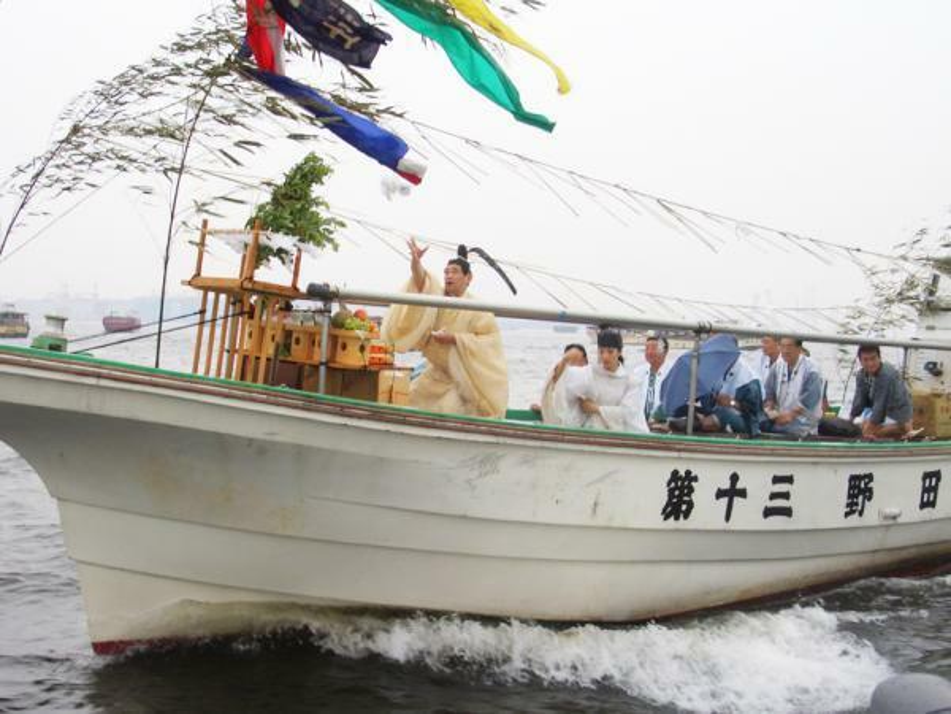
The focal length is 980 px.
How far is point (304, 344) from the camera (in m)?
6.21
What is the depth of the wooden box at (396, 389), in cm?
648.0
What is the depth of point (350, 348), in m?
6.22
